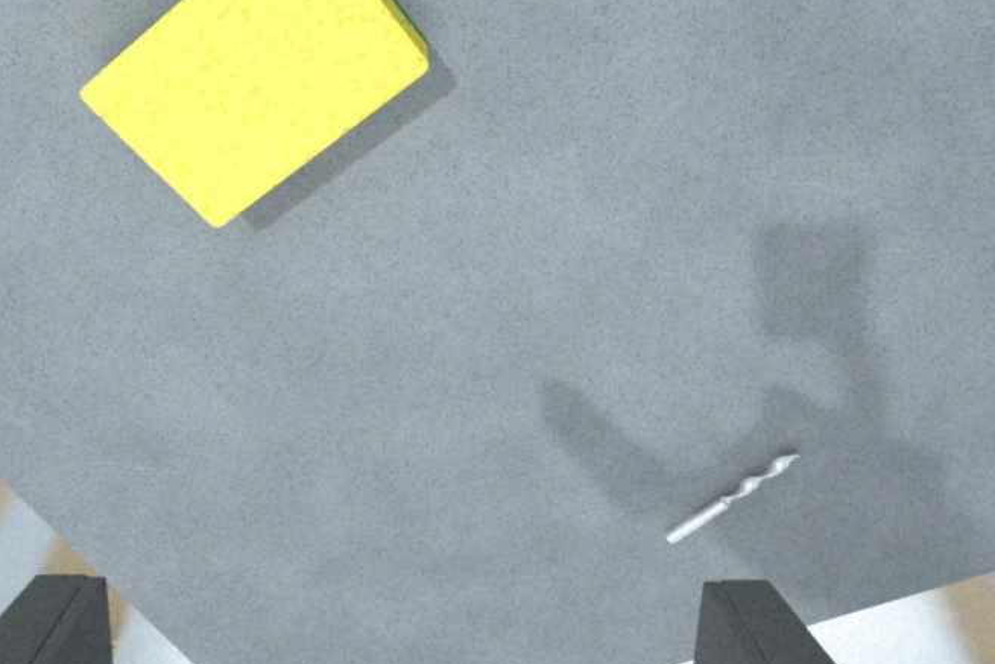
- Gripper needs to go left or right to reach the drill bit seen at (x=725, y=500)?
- Right
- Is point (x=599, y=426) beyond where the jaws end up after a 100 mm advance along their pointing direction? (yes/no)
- Yes
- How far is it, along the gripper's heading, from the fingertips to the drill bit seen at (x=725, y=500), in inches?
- About 12.0 in
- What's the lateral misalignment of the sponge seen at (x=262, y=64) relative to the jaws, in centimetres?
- Left: 5.3 cm
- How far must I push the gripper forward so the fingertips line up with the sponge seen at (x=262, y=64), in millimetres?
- About 207 mm
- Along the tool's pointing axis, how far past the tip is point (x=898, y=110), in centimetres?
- About 24.7 cm
